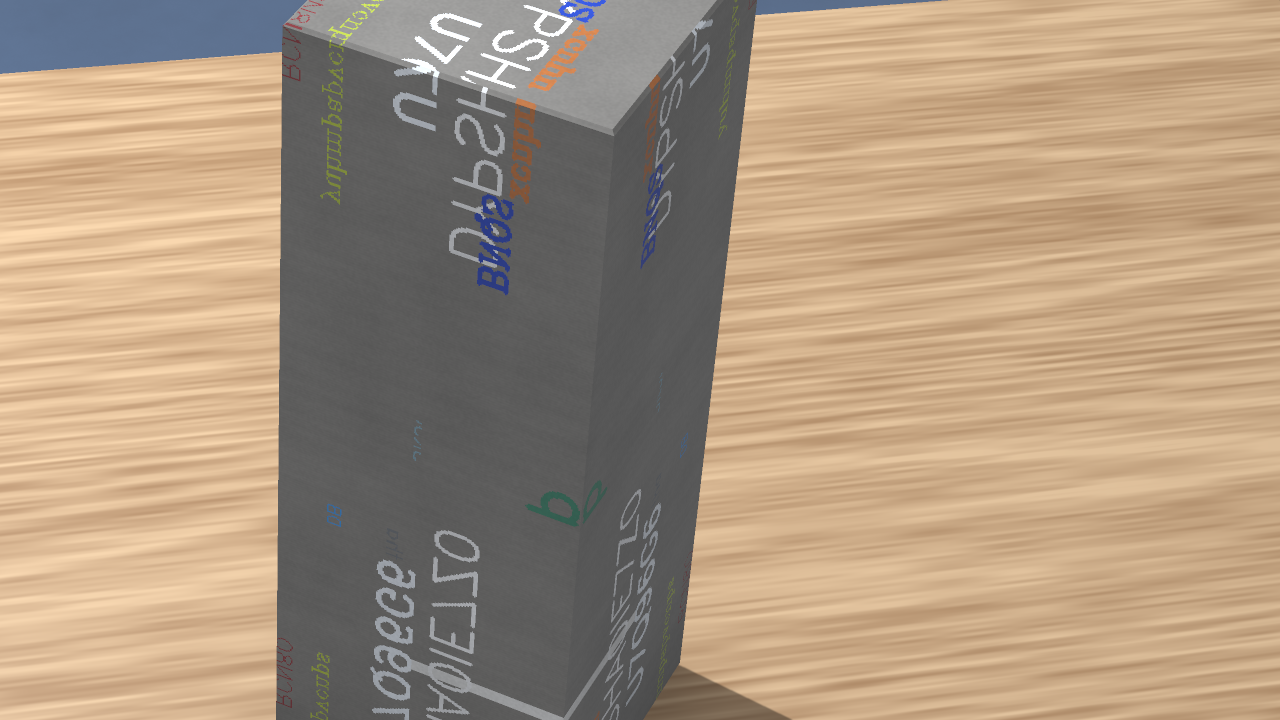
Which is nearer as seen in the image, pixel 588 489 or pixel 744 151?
pixel 588 489

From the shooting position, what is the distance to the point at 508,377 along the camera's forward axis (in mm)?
694

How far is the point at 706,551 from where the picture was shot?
0.861 meters

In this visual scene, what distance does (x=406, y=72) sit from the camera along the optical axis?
0.658 meters

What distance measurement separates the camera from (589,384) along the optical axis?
2.249 ft

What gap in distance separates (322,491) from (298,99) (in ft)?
0.333

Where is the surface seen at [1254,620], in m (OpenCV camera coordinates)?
(0.153, 0.065, 0.856)

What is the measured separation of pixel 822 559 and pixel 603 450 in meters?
0.166

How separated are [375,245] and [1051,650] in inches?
9.35

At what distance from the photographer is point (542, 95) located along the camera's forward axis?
0.652 m

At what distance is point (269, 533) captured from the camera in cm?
85.4

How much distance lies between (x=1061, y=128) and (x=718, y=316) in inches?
11.00

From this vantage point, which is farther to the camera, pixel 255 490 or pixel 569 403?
pixel 255 490

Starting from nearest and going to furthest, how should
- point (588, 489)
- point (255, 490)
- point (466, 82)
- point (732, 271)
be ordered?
point (466, 82) → point (588, 489) → point (255, 490) → point (732, 271)

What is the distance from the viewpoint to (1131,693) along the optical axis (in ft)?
2.735

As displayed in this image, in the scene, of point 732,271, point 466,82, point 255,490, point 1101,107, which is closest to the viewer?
point 466,82

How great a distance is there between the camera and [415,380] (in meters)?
0.706

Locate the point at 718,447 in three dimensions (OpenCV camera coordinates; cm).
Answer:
(2.0, 2.3, 89.1)

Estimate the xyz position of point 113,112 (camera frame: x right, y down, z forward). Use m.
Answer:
(-0.150, -0.071, 0.981)

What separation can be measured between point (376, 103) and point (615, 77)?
0.155ft

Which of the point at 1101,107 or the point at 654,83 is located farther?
the point at 1101,107

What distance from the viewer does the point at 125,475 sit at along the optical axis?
866 millimetres
